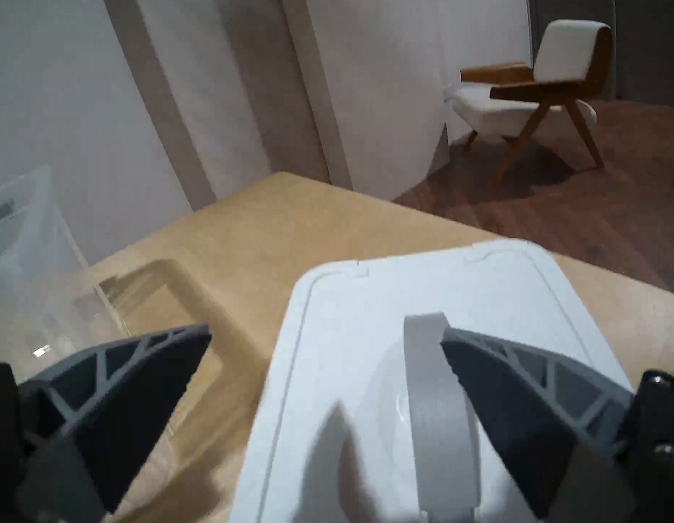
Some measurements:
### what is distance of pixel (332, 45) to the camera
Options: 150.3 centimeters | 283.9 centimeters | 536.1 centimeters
150.3 centimeters

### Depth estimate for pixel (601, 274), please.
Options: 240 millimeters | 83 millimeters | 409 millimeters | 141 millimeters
240 millimeters

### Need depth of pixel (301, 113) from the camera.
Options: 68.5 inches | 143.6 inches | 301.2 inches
68.5 inches

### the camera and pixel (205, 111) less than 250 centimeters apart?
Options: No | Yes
Yes

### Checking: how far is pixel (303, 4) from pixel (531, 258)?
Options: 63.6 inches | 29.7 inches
63.6 inches

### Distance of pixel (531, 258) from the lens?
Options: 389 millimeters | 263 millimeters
263 millimeters

